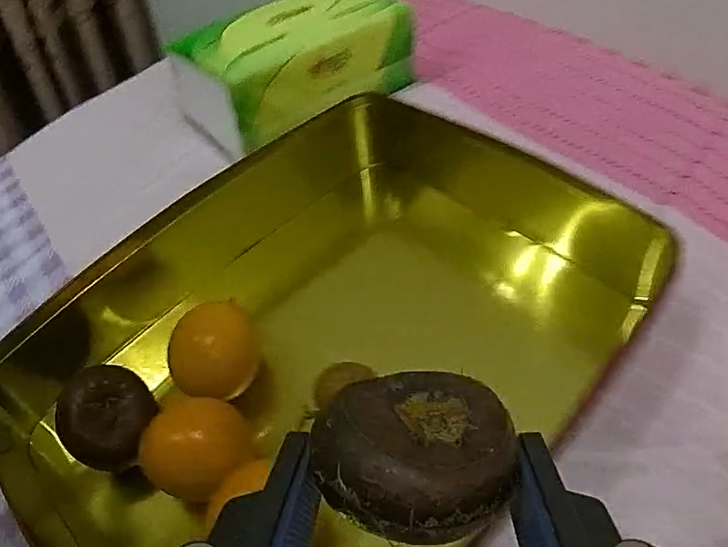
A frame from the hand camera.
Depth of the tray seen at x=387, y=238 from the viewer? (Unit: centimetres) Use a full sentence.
The tray seen at x=387, y=238 appears at a camera distance of 27.0 cm.
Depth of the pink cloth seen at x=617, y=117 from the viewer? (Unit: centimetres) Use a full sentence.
The pink cloth seen at x=617, y=117 appears at a camera distance of 33.2 cm.
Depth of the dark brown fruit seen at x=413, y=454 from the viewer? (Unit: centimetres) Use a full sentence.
The dark brown fruit seen at x=413, y=454 appears at a camera distance of 9.9 cm.
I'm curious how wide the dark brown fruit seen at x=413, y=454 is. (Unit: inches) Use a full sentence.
The real-world width of the dark brown fruit seen at x=413, y=454 is close to 1.5 in.
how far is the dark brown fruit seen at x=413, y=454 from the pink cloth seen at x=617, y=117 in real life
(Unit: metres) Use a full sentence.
Measured in 3D, the distance from the pink cloth seen at x=617, y=117 to the dark brown fruit seen at x=413, y=454 is 0.304 m.
